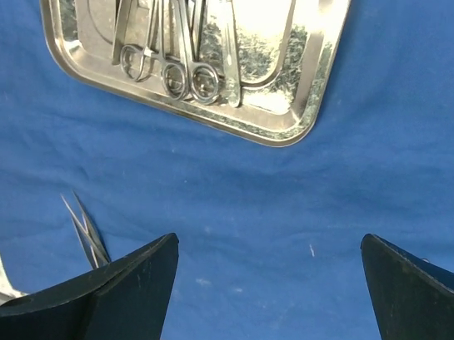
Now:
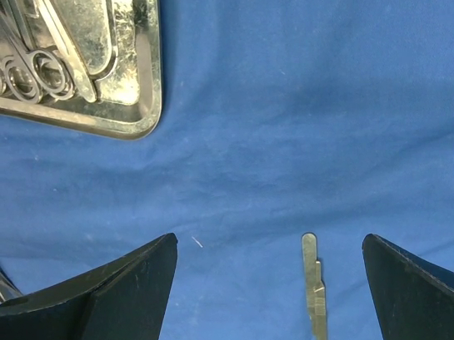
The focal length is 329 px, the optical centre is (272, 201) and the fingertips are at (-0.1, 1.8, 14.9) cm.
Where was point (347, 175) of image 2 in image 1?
out of view
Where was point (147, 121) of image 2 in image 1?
[293, 131]
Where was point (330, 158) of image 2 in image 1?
out of view
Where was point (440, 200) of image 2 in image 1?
out of view
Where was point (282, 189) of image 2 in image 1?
[417, 213]
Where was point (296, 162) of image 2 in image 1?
[435, 190]
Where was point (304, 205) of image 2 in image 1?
[435, 232]
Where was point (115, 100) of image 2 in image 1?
[264, 108]
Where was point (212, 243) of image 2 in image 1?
[325, 253]
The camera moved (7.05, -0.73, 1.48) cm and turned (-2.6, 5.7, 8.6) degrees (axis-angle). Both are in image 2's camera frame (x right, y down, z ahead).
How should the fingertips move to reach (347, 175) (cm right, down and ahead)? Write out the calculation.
In image 1: out of view, so can't triangulate
Depth ≈ 21.6 cm
Right of the camera = (x - centre x) · depth / focal length = (347 - 272) · 21.6 / 329 = 4.9 cm
Down from the camera = (y - centre y) · depth / focal length = (175 - 201) · 21.6 / 329 = -1.7 cm
From the fingertips = (right, down, depth) - fingertips = (4.9, -1.7, 21.6) - (-0.1, 1.8, 14.9) = (5.0, -3.5, 6.7) cm
Is that point where the fingertips would close? no
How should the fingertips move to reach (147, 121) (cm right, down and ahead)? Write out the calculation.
In image 1: (293, 131)
Lens distortion: small
Without the rotation = (293, 131) rotated by (2.6, -5.7, -8.6) degrees = (248, 115)
Shift in x = 248 - 147 = 101 px
Pixels from centre = 248 - 272 = -24 px
Depth = (focal length · move right - pixels from centre · move ahead) / shift = (329 · 7.05 - (-24) · 1.48) / 101 = (2319.45 - (-35.52)) / 101 = 2354.97 / 101 = 23.3 cm
Right of the camera = (x - centre x) · depth / focal length = (147 - 272) · 23.3 / 329 = -8.9 cm
Down from the camera = (y - centre y) · depth / focal length = (121 - 201) · 23.3 / 329 = -5.7 cm
From the fingertips = (right, down, depth) - fingertips = (-8.9, -5.7, 23.3) - (-0.1, 1.8, 14.9) = (-8.8, -7.5, 8.4) cm
Is that point where the fingertips would close? no
